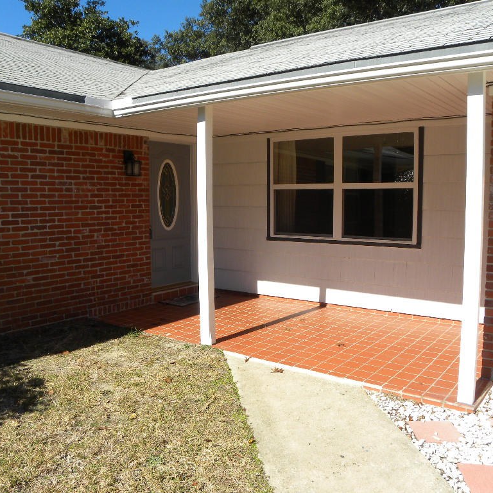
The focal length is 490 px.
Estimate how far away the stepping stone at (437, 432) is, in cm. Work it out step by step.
Opposite edges: (412, 431), (459, 432)
Real span ≈ 29.8 cm
Apparent span = √((459 - 412)² + (432 - 431)²) = 47 px
Distance from the camera = focal length · real span / apparent span = 490 · 29.8 / 47 = 310.7 cm
